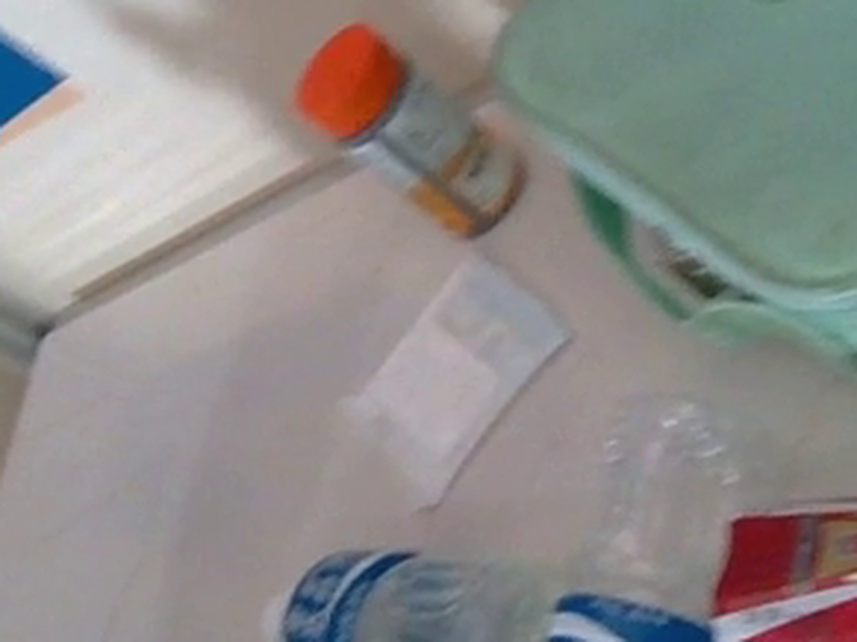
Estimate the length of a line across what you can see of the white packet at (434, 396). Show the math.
Actual span ≈ 10.5 cm
Opposite edges: (386, 458), (521, 287)
Span in pixels = √((521 − 386)² + (458 − 287)²) = 218 px
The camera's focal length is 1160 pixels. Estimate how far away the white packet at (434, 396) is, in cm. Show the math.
Depth = focal length × actual span / span in pixels = 1160 × 10.5 / 218 = 55.9 cm
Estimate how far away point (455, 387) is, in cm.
54.5
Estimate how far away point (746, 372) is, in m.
0.446
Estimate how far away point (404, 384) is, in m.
0.568
